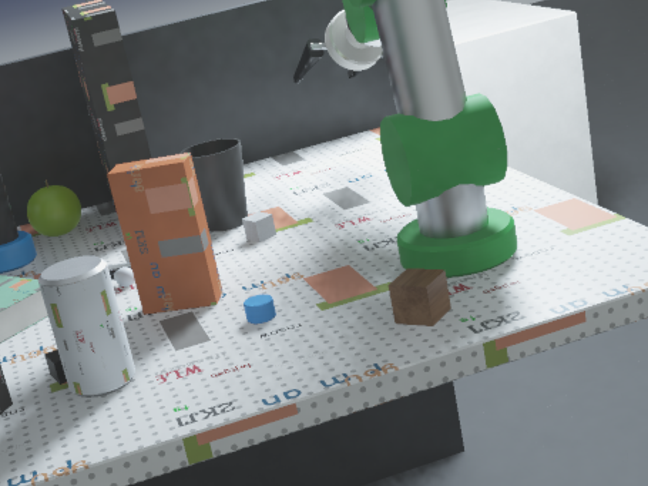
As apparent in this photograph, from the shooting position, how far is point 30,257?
4.924 ft

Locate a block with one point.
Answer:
(259, 227)

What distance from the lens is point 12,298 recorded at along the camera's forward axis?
50.31 inches

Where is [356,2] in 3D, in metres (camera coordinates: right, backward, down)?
(0.033, -1.176, -0.247)

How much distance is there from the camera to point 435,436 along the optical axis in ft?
6.617

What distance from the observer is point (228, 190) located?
1456 millimetres

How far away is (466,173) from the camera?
1.166 m

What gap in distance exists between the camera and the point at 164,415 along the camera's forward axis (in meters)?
1.008

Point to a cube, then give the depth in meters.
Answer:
(419, 297), 1.077 meters

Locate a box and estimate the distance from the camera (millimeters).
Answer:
(107, 84), 1459 millimeters

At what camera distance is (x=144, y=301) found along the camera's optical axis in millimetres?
1243

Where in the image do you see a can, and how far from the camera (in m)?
(87, 325), 1.044 m

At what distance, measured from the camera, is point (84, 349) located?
1.050 metres

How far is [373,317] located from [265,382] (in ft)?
0.489

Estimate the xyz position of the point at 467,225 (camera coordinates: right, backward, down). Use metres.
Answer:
(0.149, -1.192, -0.018)
